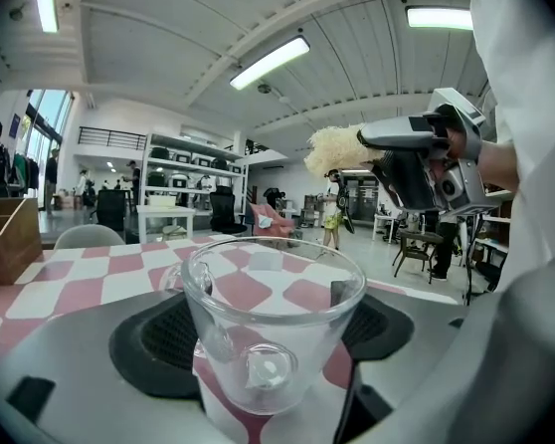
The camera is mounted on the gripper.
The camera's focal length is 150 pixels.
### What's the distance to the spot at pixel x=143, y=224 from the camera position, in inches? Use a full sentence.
Along the camera's viewing axis, the spot at pixel x=143, y=224 is 45.6 inches out.

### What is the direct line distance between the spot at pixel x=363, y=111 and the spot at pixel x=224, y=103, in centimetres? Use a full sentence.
The 3D distance between the spot at pixel x=363, y=111 and the spot at pixel x=224, y=103 comes to 275.3 centimetres.

